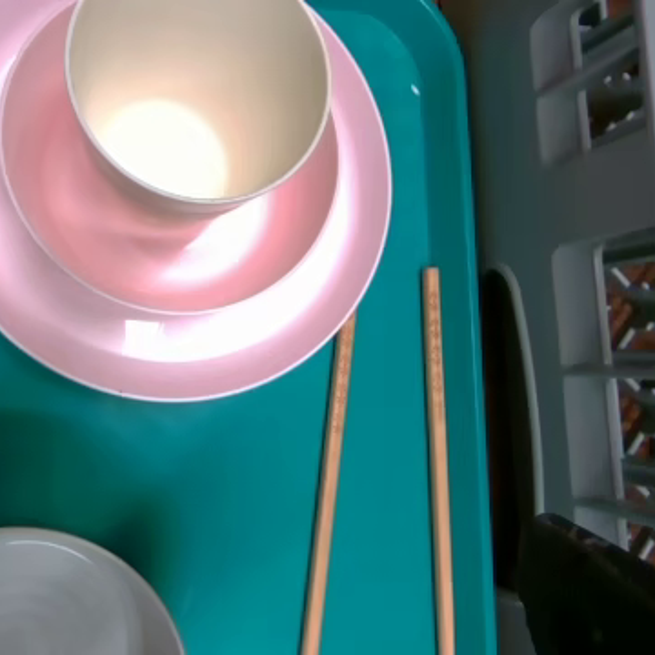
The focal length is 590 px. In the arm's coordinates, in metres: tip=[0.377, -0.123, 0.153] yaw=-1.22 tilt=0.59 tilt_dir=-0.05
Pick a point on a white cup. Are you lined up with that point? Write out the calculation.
White cup: pixel (175, 53)
Spot straight below the gripper: (142, 440)
Error right in the picture ≈ -0.001 m
Error up in the picture ≈ 0.122 m
Picture right, in the arm's axes = (cos(yaw), sin(yaw)) = (cos(-1.22), sin(-1.22)) = (0.344, -0.939)
Picture up, in the arm's axes = (-sin(yaw), cos(yaw)) = (0.939, 0.344)
Move = error right × picture right + error up × picture up = -0.001 × (0.344, -0.939) + 0.122 × (0.939, 0.344) = (0.114, 0.043) m
New position = tip + move = (0.377, -0.123) + (0.114, 0.043) = (0.491, -0.080) m
Length of the move = √(0.114² + 0.043²) = 0.122 m
Lined up (within 0.02 m)? 0.122 ≥ 0.02, so no
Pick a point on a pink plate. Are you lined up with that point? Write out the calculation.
Pink plate: pixel (148, 355)
Spot straight below the gripper: (142, 440)
Error right in the picture ≈ 0.000 m
Error up in the picture ≈ 0.034 m
Picture right, in the arm's axes = (cos(yaw), sin(yaw)) = (cos(-1.22), sin(-1.22)) = (0.344, -0.939)
Picture up, in the arm's axes = (-sin(yaw), cos(yaw)) = (0.939, 0.344)
Move = error right × picture right + error up × picture up = 0.000 × (0.344, -0.939) + 0.034 × (0.939, 0.344) = (0.032, 0.012) m
New position = tip + move = (0.377, -0.123) + (0.032, 0.012) = (0.409, -0.111) m
Length of the move = √(0.032² + 0.012²) = 0.034 m
Lined up (within 0.02 m)? 0.034 ≥ 0.02, so no
